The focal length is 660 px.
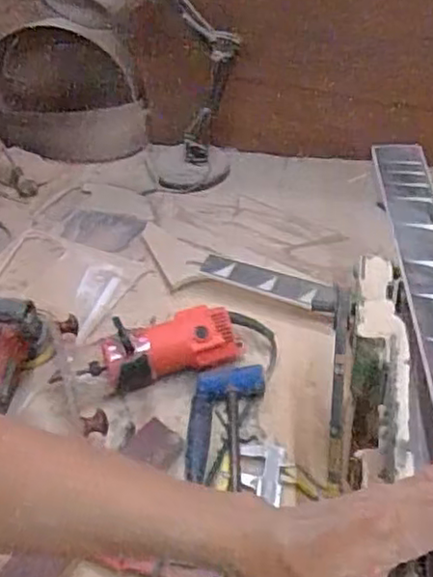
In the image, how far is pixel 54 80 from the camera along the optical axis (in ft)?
4.175

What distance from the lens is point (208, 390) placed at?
2.718ft

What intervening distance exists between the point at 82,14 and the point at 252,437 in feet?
2.392

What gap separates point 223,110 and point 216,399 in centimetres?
60.0

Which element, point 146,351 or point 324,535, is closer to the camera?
point 324,535

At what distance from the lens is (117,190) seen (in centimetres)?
119.4

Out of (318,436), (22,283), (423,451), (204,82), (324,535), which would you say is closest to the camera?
(324,535)

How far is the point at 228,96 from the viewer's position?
1186 mm

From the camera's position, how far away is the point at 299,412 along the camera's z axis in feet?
2.684

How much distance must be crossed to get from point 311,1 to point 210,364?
0.557 m

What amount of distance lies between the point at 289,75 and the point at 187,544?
885 mm

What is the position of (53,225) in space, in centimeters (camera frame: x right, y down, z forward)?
(-28.4, -11.1, 113.3)

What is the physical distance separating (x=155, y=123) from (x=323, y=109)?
32.1cm

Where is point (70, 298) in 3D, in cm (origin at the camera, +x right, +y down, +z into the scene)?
(-22.1, 1.4, 99.9)

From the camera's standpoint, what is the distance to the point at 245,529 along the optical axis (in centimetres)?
41.5

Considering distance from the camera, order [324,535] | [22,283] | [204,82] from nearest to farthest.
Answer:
1. [324,535]
2. [22,283]
3. [204,82]

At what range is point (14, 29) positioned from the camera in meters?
1.252

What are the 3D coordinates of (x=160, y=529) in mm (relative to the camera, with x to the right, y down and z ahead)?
(-34, 144, 415)

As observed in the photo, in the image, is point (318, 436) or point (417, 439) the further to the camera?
point (318, 436)

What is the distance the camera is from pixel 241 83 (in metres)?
1.147

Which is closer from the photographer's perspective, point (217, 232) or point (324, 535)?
point (324, 535)

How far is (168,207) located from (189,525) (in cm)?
78.8

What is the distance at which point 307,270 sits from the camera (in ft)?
3.384
